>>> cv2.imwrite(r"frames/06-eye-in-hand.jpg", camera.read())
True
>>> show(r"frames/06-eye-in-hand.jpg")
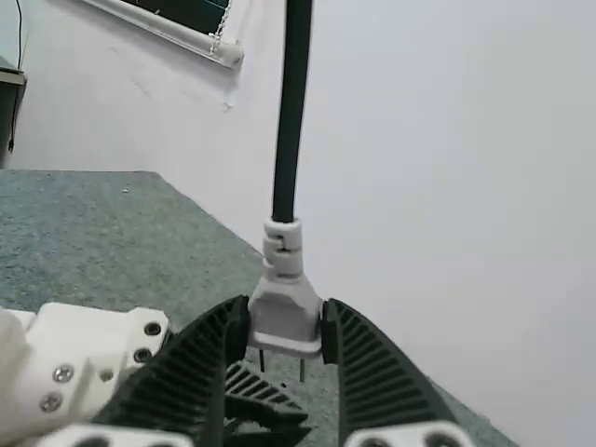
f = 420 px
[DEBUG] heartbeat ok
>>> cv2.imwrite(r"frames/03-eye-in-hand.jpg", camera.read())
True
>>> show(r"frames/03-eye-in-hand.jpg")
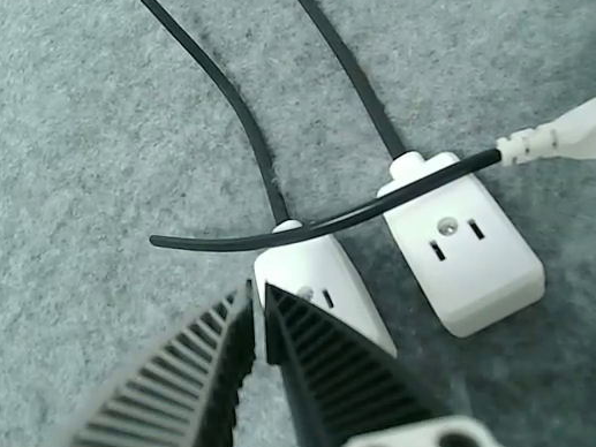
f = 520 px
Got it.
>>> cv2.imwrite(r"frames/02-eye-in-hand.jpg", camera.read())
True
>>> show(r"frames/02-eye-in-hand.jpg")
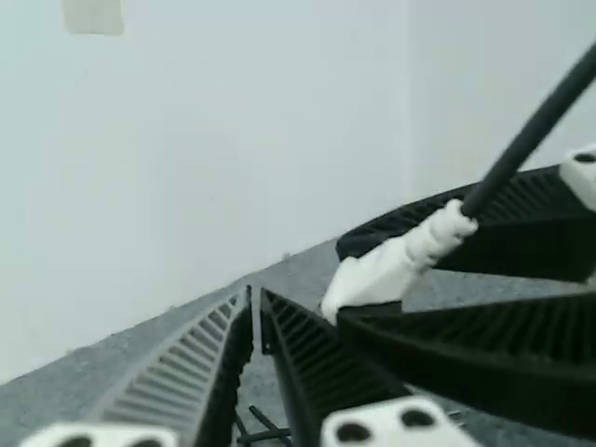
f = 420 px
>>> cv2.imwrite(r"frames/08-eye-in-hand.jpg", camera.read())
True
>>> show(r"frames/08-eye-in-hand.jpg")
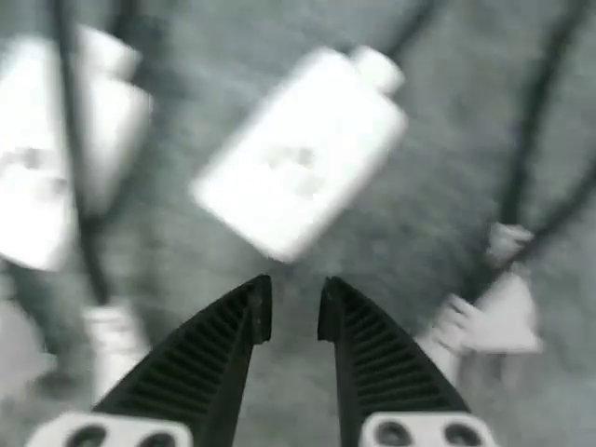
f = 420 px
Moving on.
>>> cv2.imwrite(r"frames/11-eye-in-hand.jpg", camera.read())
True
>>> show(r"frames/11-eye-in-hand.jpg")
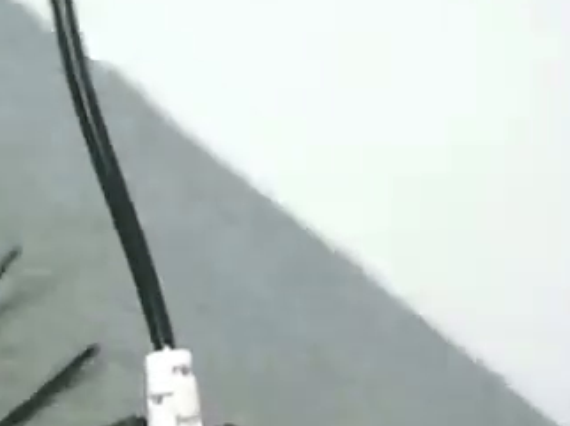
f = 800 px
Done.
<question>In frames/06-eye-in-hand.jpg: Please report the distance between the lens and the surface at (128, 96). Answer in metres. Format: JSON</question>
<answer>{"answer_m": 0.848}</answer>
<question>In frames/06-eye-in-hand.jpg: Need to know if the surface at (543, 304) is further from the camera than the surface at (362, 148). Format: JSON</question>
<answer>{"answer": false}</answer>
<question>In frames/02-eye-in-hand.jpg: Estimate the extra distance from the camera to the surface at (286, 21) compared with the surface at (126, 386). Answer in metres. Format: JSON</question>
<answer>{"answer_m": 0.496}</answer>
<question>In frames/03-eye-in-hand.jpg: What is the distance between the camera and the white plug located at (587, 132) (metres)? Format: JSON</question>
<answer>{"answer_m": 0.136}</answer>
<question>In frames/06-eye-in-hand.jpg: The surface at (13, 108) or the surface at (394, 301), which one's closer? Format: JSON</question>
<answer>{"answer": "surface at (394, 301)"}</answer>
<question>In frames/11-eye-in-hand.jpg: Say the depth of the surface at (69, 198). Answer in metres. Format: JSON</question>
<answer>{"answer_m": 0.454}</answer>
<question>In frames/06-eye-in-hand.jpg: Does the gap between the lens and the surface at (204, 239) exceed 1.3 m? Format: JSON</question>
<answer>{"answer": false}</answer>
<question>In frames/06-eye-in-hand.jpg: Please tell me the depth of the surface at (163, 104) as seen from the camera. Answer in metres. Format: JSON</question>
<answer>{"answer_m": 0.792}</answer>
